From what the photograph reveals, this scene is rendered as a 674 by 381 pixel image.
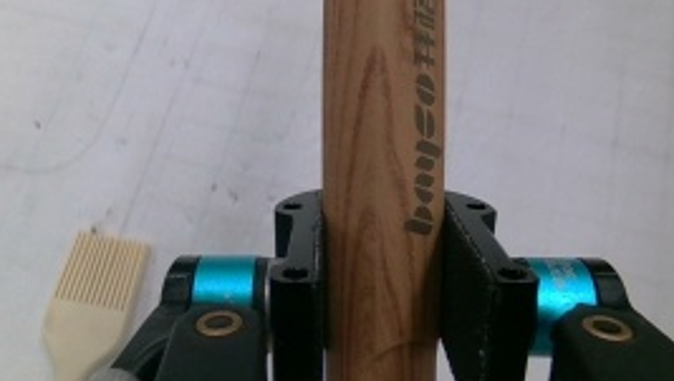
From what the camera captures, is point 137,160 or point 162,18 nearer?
point 137,160

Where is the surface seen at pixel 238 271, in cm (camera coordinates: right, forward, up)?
(-1.4, 8.0, -1.2)

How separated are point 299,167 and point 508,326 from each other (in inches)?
6.79

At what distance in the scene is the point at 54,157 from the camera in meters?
0.235

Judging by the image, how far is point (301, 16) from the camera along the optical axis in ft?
0.871

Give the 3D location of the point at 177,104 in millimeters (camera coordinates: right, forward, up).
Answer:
(-71, 247, 38)

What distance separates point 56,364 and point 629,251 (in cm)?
23.5

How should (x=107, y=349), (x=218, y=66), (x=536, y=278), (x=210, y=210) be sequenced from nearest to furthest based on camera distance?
(x=536, y=278) < (x=107, y=349) < (x=210, y=210) < (x=218, y=66)

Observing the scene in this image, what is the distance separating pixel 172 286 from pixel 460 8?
232 mm

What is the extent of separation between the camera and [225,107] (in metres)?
0.247

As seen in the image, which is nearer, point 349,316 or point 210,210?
point 349,316

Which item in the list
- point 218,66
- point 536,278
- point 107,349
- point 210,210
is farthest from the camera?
point 218,66

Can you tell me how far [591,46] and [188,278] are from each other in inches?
9.81

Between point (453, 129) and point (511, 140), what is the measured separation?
0.086 ft

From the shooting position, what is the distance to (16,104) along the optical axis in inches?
9.59

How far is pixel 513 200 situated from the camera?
237mm

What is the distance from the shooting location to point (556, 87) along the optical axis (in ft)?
0.845

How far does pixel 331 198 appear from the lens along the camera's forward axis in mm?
87

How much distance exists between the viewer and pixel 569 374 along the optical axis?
6.7cm

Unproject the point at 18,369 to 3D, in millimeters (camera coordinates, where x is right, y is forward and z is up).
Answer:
(-122, 205, -69)

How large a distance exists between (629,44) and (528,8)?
0.051m

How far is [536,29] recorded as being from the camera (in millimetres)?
268
